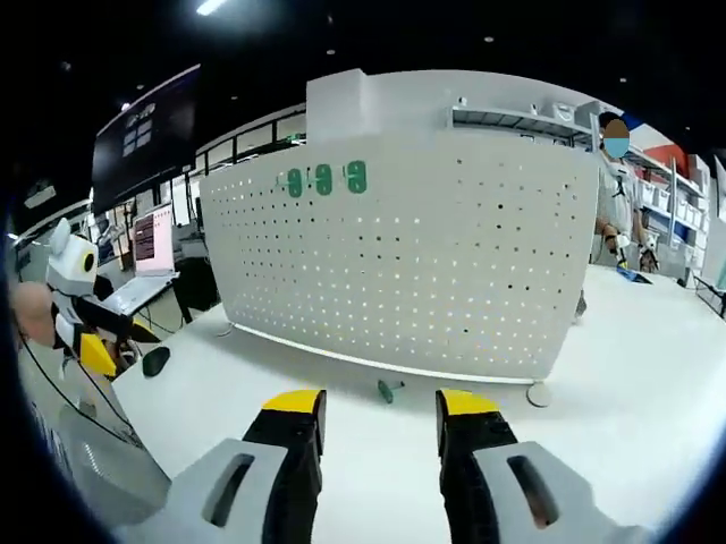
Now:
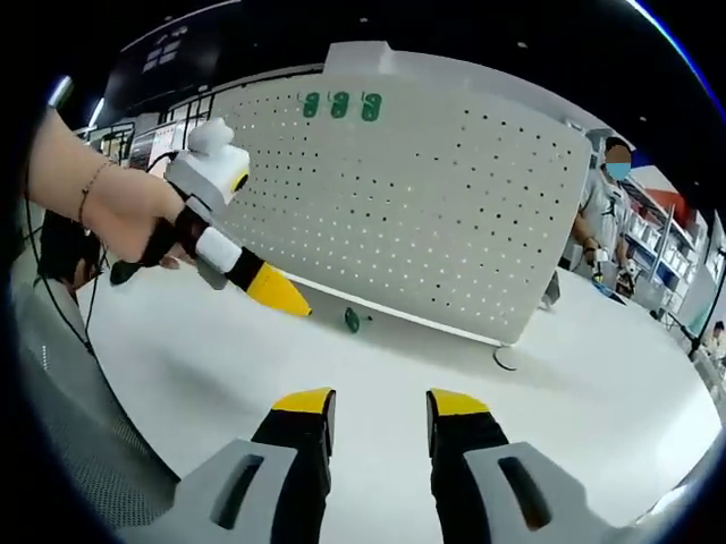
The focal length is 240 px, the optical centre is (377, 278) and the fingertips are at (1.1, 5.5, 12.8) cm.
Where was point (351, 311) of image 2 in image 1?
[382, 383]
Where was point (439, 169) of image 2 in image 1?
[443, 231]
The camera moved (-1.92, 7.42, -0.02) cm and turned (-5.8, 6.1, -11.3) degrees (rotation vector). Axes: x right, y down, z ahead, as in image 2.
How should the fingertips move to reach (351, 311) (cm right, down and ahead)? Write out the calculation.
Same point in image 1: (382, 383)
Lens distortion: too large to triangulate
Depth ≈ 35.1 cm
Right of the camera = (x - centre x) × depth / focal length = (351 - 377) × 35.1 / 240 = -3.8 cm
Down from the camera = (y - centre y) × depth / focal length = (311 - 278) × 35.1 / 240 = 4.8 cm
Offset = (right, down, depth) - fingertips = (-3.8, 4.8, 35.1) - (1.1, 5.5, 12.8) = (-4.9, -0.7, 22.3) cm
Between the fingers? no
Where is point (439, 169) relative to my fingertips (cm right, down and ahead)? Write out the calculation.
Same point in image 1: (443, 231)
Lens distortion: too large to triangulate
Depth ≈ 28.8 cm
Right of the camera ≈ 8.2 cm
Down from the camera ≈ -14.4 cm
Offset = (right, down, depth) - fingertips = (8.2, -14.4, 28.8) - (1.1, 5.5, 12.8) = (7.1, -19.9, 16.0) cm
Between the fingers? no
